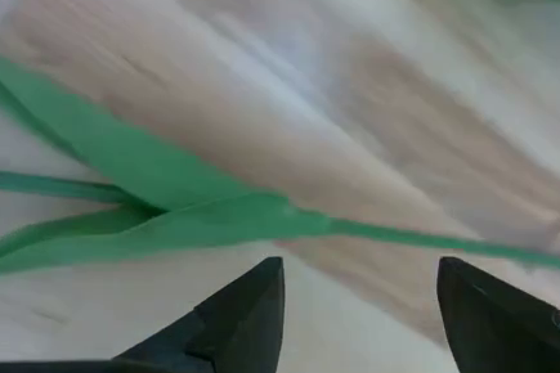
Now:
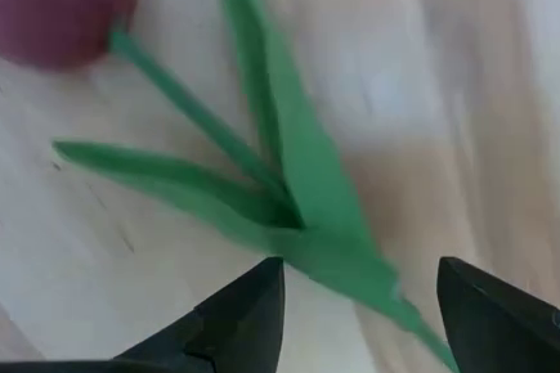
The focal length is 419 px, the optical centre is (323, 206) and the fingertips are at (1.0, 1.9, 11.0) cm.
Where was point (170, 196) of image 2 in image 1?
[47, 258]
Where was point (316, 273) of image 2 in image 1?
[205, 240]
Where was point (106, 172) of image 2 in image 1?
out of view
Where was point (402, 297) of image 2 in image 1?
[297, 209]
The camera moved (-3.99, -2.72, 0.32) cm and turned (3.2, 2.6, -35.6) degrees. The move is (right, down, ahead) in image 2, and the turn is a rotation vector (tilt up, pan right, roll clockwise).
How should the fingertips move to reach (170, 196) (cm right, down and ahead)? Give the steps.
In image 1: (47, 258)
Lens distortion: small
Corrected for the turn = (47, 258) rotated by (-3.2, -2.6, 35.6) degrees = (36, 101)
Parallax in x = 36 − 170 = -134 px
Pixels from centre = 36 − 323 = -287 px
Depth = (focal length × move right − pixels from centre × move ahead) ÷ parallax = (419 × (-3.99) − (-287) × 0.32) ÷ (-134) = (-1671.81 − (-91.84)) ÷ (-134) = -1579.97 ÷ (-134) = 11.8 cm
Right of the camera = (x − centre x) × depth ÷ focal length = (170 − 323) × 11.8 ÷ 419 = -4.3 cm
Down from the camera = (y − centre y) × depth ÷ focal length = (196 − 206) × 11.8 ÷ 419 = -0.3 cm
From the fingertips = (right, down, depth) − fingertips = (-4.3, -0.3, 11.8) − (1.0, 1.9, 11.0) = (-5.3, -2.2, 0.8) cm
If I closed now, would that point be between the fingertips? no
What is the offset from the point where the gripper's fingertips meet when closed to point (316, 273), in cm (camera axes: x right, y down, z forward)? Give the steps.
In image 1: (205, 240)
Lens distortion: small
Corrected for the turn = (205, 240) rotated by (-3.2, -2.6, 35.6) degrees = (180, 181)
Parallax in x = 180 − 316 = -136 px
Pixels from centre = 180 − 323 = -143 px
Depth = (focal length × move right − pixels from centre × move ahead) ÷ parallax = (419 × (-3.99) − (-143) × 0.32) ÷ (-136) = (-1671.81 − (-45.76)) ÷ (-136) = -1626.05 ÷ (-136) = 12.0 cm
Right of the camera = (x − centre x) × depth ÷ focal length = (316 − 323) × 12.0 ÷ 419 = -0.2 cm
Down from the camera = (y − centre y) × depth ÷ focal length = (273 − 206) × 12.0 ÷ 419 = 1.9 cm
From the fingertips = (right, down, depth) − fingertips = (-0.2, 1.9, 12.0) − (1.0, 1.9, 11.0) = (-1.2, 0.0, 1.0) cm
If I closed now, would that point be between the fingertips? maybe
